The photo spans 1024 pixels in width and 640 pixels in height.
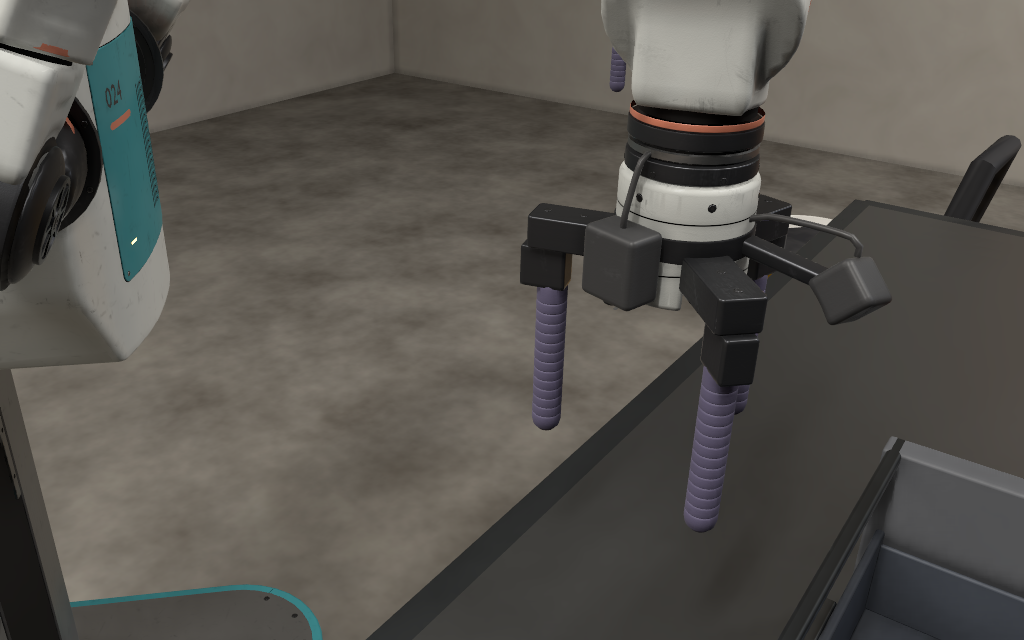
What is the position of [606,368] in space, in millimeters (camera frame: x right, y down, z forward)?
(255, 131, 2506)

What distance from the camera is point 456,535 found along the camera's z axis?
1.88 meters

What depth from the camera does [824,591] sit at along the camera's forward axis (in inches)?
15.53

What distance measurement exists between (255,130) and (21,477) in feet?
12.19

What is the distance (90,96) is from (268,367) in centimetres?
180.9

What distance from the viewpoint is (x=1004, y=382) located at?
78.5 cm

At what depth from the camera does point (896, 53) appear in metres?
4.07

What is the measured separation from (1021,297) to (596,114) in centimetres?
413.3

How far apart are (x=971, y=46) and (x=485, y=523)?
10.517 feet

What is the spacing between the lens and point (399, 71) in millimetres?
5719

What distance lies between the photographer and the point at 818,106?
14.248 ft

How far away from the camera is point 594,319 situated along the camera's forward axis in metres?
2.77

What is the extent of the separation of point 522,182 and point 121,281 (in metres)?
3.18

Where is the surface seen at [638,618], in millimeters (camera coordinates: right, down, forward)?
(73, 172, 534)

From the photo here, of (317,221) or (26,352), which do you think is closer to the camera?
(26,352)

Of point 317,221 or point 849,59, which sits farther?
point 849,59

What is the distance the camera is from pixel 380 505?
1.97 metres

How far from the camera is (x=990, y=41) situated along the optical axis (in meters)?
3.85

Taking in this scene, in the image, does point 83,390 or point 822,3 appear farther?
point 822,3

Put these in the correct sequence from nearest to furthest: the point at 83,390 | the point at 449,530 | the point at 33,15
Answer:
the point at 33,15 → the point at 449,530 → the point at 83,390

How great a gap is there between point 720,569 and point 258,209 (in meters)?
3.22

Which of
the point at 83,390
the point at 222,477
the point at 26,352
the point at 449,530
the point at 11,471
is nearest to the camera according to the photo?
the point at 26,352

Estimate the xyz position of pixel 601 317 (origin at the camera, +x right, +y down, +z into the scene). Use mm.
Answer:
(268, -7, 2780)
